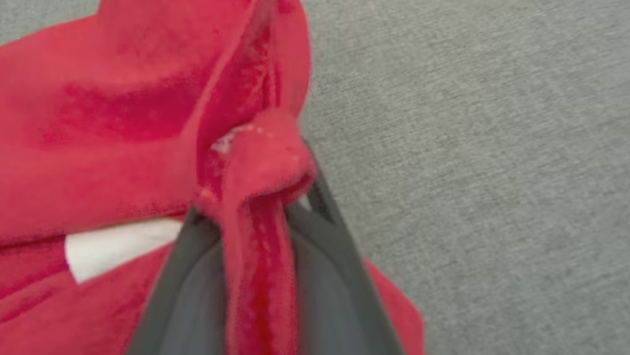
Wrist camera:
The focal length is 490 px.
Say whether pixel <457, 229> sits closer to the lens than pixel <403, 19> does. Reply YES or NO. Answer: YES
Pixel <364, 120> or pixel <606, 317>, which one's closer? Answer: pixel <606, 317>
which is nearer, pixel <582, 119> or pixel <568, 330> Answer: pixel <568, 330>
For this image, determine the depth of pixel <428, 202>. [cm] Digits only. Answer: 15.7
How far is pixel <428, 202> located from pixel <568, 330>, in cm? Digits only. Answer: 4.7
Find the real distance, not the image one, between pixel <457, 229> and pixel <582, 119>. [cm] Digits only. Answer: 6.0
